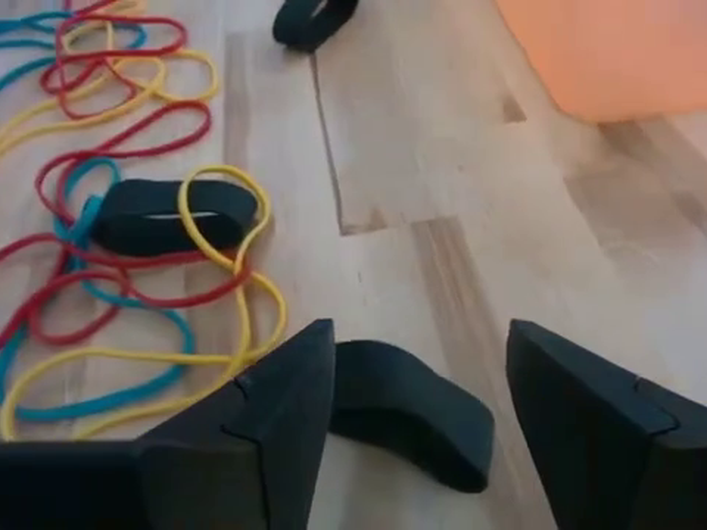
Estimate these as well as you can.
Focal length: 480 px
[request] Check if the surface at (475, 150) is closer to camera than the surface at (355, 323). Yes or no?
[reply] No
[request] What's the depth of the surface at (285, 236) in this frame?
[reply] 17.8 cm
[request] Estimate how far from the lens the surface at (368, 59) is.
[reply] 23.7 cm
